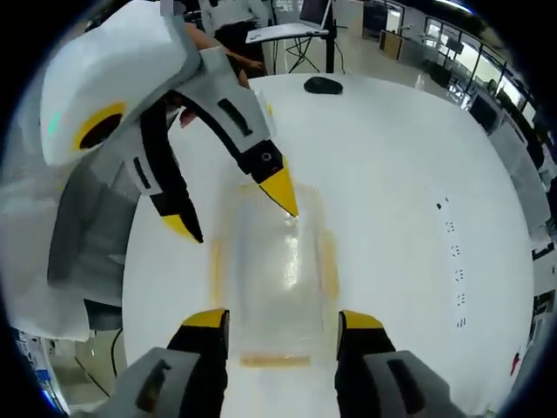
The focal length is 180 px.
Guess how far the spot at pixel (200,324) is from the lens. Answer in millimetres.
roughly 77 mm
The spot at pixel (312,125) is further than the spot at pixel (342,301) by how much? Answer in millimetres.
roughly 120 mm
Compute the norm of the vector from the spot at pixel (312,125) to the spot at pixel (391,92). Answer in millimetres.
roughly 342 mm
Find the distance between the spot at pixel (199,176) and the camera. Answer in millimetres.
roughly 307 mm
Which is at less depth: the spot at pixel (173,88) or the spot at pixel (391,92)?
the spot at pixel (173,88)
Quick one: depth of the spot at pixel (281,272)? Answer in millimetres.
roughly 228 mm
